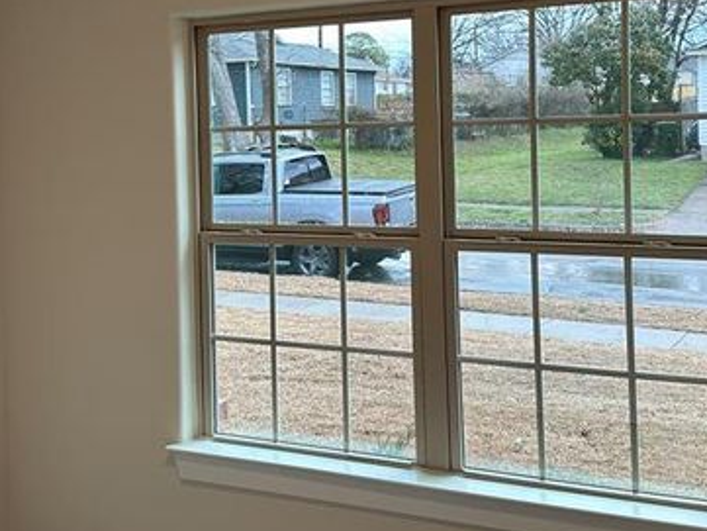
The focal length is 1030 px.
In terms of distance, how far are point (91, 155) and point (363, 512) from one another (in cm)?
141

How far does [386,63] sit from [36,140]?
127 cm

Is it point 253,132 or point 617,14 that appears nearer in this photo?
point 617,14

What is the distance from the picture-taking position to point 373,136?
306 cm

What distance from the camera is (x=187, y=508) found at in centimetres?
336

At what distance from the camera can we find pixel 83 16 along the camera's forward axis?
3.30 m

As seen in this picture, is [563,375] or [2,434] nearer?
[563,375]

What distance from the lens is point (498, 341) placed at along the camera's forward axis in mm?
2977

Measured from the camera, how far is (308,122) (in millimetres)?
3154

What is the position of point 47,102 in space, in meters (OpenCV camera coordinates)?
(-1.03, -0.55, 3.40)

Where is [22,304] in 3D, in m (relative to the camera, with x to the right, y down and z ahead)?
(-1.14, 0.13, 3.56)

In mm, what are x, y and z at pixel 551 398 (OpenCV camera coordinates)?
(541, 359, 2932)

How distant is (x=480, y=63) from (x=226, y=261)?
41.5 inches

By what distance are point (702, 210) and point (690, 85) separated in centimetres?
32

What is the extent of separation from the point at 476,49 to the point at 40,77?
150 centimetres

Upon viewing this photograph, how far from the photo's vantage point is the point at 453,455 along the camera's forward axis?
304cm

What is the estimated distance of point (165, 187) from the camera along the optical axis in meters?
3.25

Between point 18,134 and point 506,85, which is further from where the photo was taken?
point 18,134

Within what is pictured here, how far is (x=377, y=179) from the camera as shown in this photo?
3.08 meters

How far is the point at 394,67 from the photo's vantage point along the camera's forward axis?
9.84 feet

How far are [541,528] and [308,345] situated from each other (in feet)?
2.81
